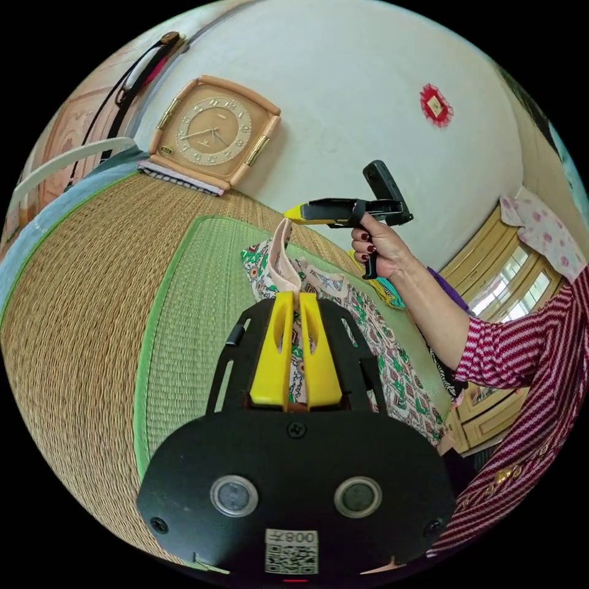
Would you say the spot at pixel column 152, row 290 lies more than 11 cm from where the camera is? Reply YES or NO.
YES
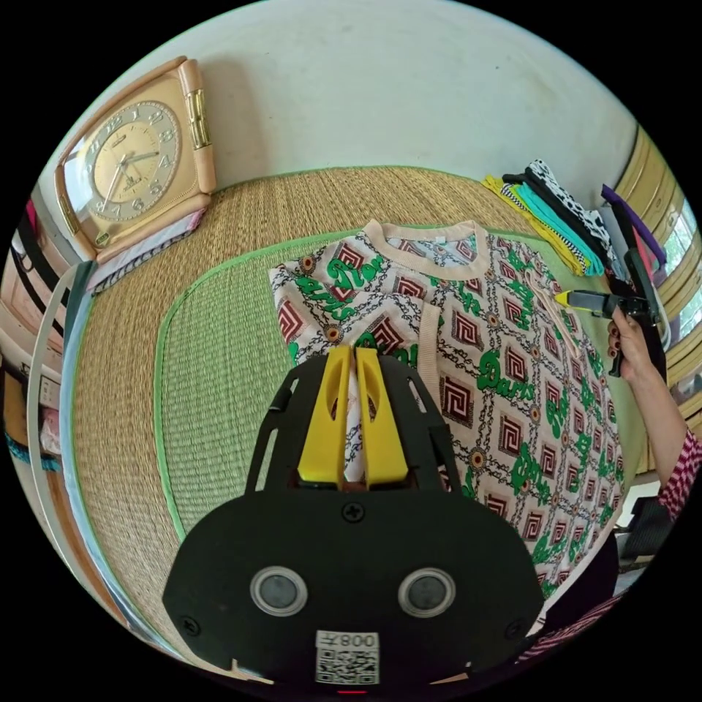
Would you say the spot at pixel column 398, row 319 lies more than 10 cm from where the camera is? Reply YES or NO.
YES
